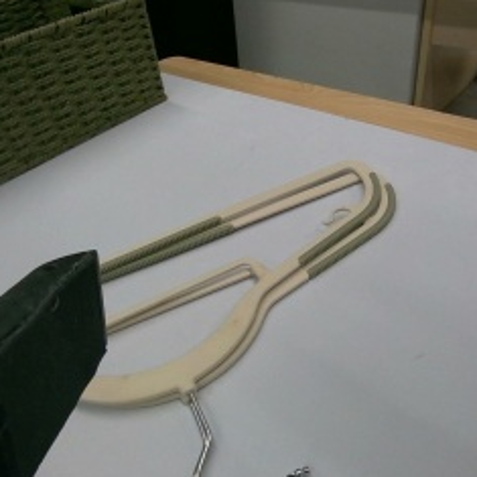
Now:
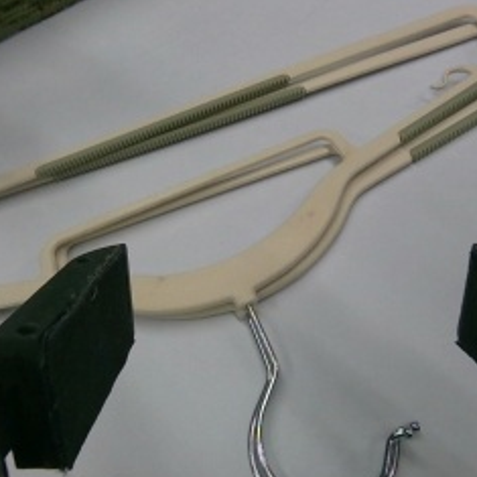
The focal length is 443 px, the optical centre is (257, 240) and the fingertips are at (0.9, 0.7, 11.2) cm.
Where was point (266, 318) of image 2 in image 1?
[204, 402]
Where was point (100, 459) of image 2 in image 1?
out of view
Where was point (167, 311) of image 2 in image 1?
[130, 401]
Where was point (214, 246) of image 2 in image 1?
[165, 349]
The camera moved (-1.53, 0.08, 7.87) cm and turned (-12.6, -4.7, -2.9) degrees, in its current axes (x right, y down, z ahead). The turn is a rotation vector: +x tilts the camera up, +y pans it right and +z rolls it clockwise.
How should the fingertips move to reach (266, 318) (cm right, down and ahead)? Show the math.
Same point in image 1: (204, 402)
Lens distortion: small
Corrected for the turn = (204, 402) rotated by (12.6, 4.7, 2.9) degrees = (237, 296)
Parallax in x = 237 − 266 = -29 px
Pixels from centre = 237 − 257 = -20 px
Depth = (focal length × move right − pixels from centre × move ahead) ÷ parallax = (443 × (-1.53) − (-20) × 7.87) ÷ (-29) = (-677.79 − (-157.4)) ÷ (-29) = -520.39 ÷ (-29) = 17.9 cm
Right of the camera = (x − centre x) × depth ÷ focal length = (266 − 257) × 17.9 ÷ 443 = 0.4 cm
Down from the camera = (y − centre y) × depth ÷ focal length = (318 − 240) × 17.9 ÷ 443 = 3.2 cm
Offset = (right, down, depth) − fingertips = (0.4, 3.2, 17.9) − (0.9, 0.7, 11.2) = (-0.5, 2.5, 6.7) cm
Would closing now pinch that exact spot? no
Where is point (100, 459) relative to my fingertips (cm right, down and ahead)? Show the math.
Same point in image 1: out of view, so can't triangulate
Depth by eye ≈ 15.1 cm
Right of the camera = (x − centre x) × depth ÷ focal length = (100 − 257) × 15.1 ÷ 443 = -5.4 cm
Down from the camera = (y − centre y) × depth ÷ focal length = (459 − 240) × 15.1 ÷ 443 = 7.5 cm
Offset = (right, down, depth) − fingertips = (-5.4, 7.5, 15.1) − (0.9, 0.7, 11.2) = (-6.3, 6.8, 3.9) cm
Would closing now pinch that exact spot? no
